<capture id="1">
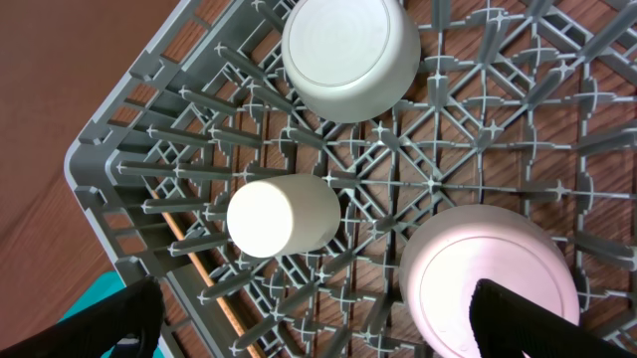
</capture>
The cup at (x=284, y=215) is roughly 60 mm across.
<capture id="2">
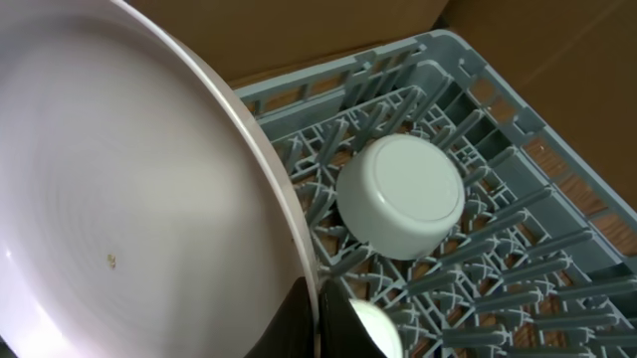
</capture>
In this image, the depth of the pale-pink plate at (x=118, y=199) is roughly 120 mm.
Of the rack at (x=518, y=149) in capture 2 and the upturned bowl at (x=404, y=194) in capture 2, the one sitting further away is the rack.
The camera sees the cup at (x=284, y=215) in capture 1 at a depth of 231 mm.
